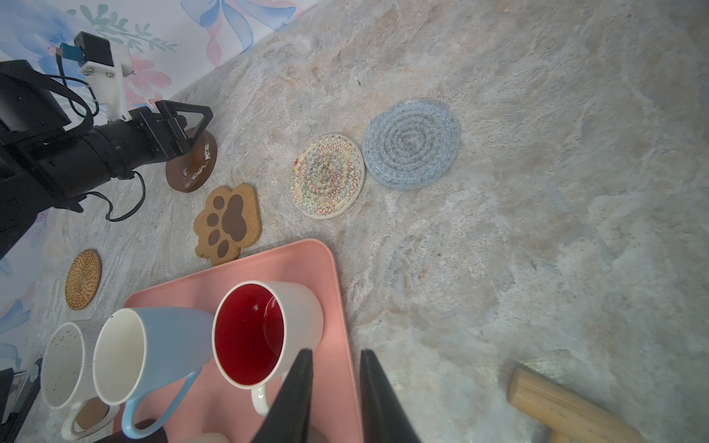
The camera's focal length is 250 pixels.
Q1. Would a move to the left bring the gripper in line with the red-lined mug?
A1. Yes.

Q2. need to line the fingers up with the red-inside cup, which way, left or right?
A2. Left.

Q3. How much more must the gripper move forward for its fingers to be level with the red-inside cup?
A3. 13.4 centimetres.

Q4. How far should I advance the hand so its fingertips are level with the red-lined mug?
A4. 15.9 centimetres.

